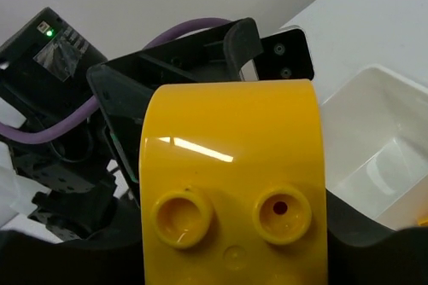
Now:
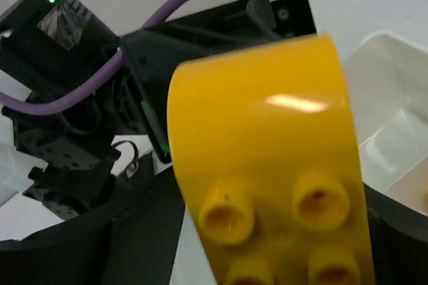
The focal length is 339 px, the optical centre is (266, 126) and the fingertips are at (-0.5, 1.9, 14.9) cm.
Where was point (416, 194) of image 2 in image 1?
[406, 220]
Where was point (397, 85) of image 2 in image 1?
[389, 114]
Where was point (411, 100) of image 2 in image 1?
[402, 128]
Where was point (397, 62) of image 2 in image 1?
[389, 93]
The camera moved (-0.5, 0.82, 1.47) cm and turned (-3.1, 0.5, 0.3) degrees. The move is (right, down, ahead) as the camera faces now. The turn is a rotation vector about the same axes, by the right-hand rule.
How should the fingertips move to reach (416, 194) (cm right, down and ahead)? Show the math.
Same point in image 1: (406, 220)
Lens distortion: small
With the camera's turn undone = (406, 220) rotated by (3.1, -0.5, -0.3) degrees = (401, 200)
Shift in x = 401 - 416 = -15 px
Pixels from centre = 401 - 266 = 135 px
Depth = (focal length * move right - pixels from centre * move ahead) / shift = (339 * (-0.5) - 135 * 1.47) / (-15) = (-169.5 - 198.45) / (-15) = -367.95 / (-15) = 24.5 cm
Right of the camera = (x - centre x) * depth / focal length = (416 - 266) * 24.5 / 339 = 10.8 cm
Down from the camera = (y - centre y) * depth / focal length = (194 - 126) * 24.5 / 339 = 4.9 cm
Offset = (right, down, depth) - fingertips = (10.8, 4.9, 24.5) - (-0.5, 1.9, 14.9) = (11.3, 3.0, 9.6) cm
Between the fingers? no
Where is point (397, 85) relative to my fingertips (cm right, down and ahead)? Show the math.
Same point in image 1: (389, 114)
Lens distortion: small
With the camera's turn undone = (389, 114) rotated by (3.1, -0.5, -0.3) degrees = (386, 95)
Shift in x = 386 - 397 = -11 px
Pixels from centre = 386 - 266 = 120 px
Depth = (focal length * move right - pixels from centre * move ahead) / shift = (339 * (-0.5) - 120 * 1.47) / (-11) = (-169.5 - 176.4) / (-11) = -345.9 / (-11) = 31.4 cm
Right of the camera = (x - centre x) * depth / focal length = (397 - 266) * 31.4 / 339 = 12.1 cm
Down from the camera = (y - centre y) * depth / focal length = (85 - 126) * 31.4 / 339 = -3.8 cm
Offset = (right, down, depth) - fingertips = (12.1, -3.8, 31.4) - (-0.5, 1.9, 14.9) = (12.6, -5.7, 16.5) cm
Between the fingers? no
